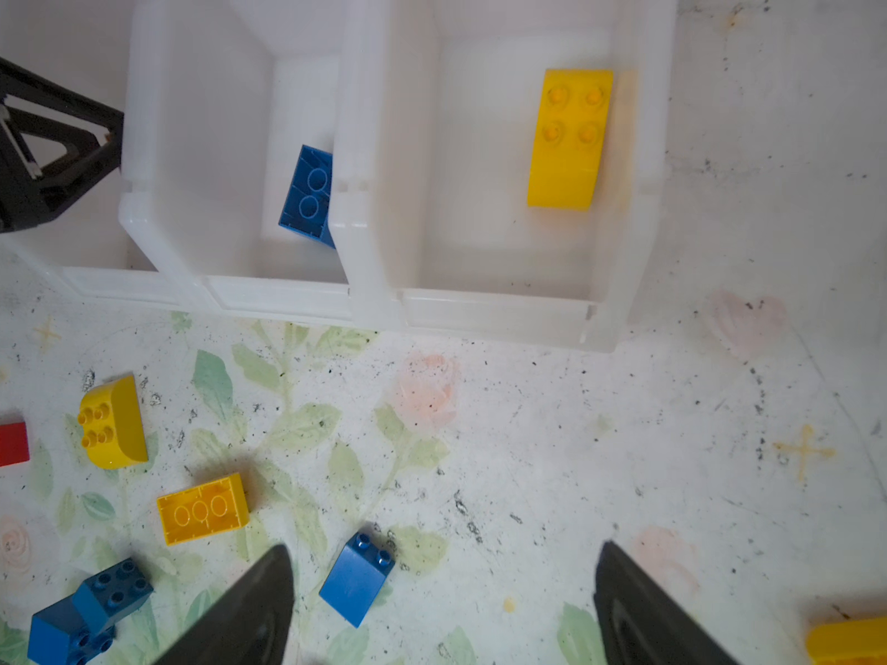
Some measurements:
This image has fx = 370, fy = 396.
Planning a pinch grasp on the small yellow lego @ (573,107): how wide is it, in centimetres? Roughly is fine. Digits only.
3
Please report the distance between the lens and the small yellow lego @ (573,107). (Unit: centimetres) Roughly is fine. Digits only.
17
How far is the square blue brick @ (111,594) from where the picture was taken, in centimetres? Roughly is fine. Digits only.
27
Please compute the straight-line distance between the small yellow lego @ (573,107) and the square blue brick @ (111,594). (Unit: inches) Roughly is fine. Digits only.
16
